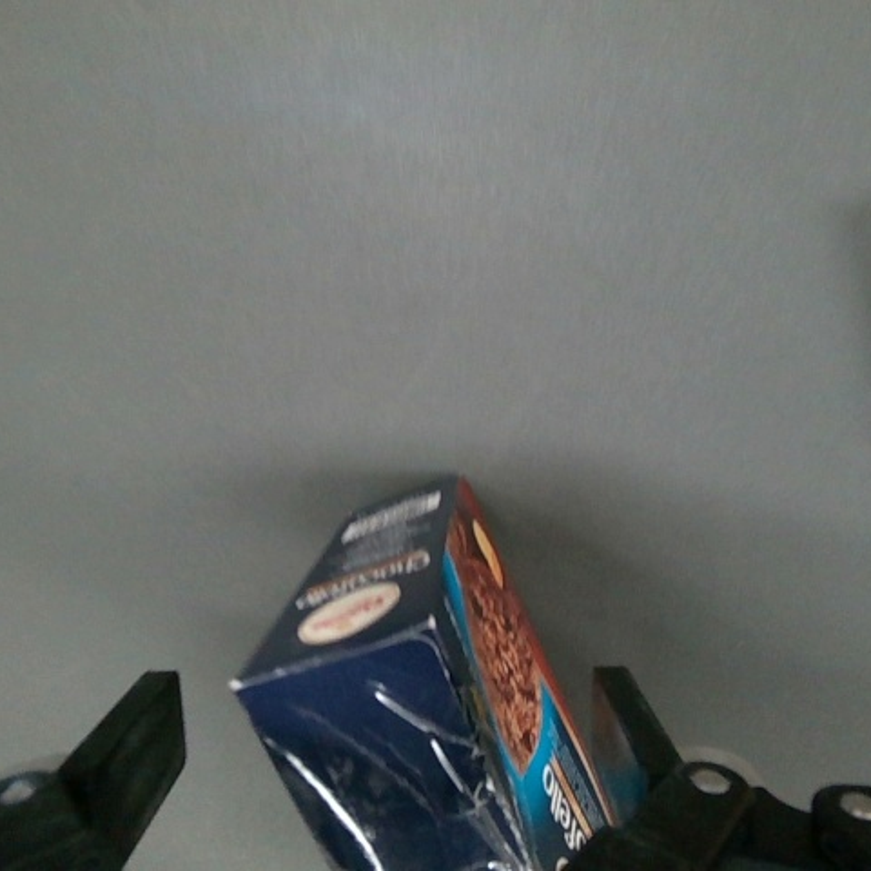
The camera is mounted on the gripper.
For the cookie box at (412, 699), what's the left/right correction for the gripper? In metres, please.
right by 0.008 m

